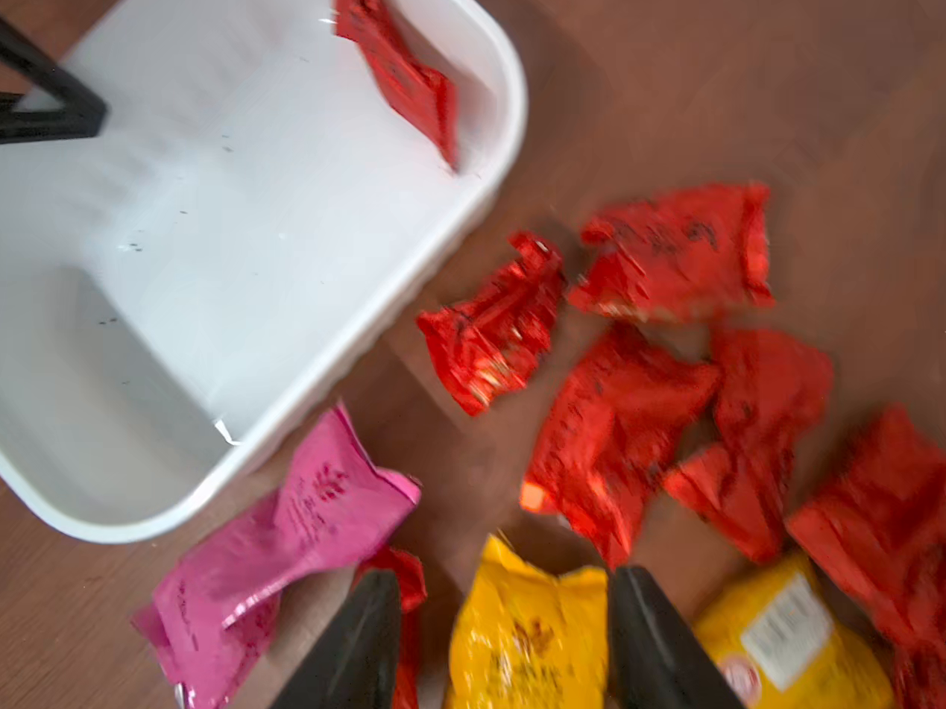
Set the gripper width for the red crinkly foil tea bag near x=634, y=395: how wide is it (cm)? approximately 5.8 centimetres
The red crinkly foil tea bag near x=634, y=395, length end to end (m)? approximately 0.083 metres
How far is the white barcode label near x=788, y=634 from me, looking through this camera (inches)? approximately 7.6 inches
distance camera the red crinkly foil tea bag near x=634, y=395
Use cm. approximately 21.2 centimetres
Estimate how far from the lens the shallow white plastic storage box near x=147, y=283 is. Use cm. approximately 25.6 centimetres
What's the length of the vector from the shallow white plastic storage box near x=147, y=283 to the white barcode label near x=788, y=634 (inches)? approximately 12.8 inches
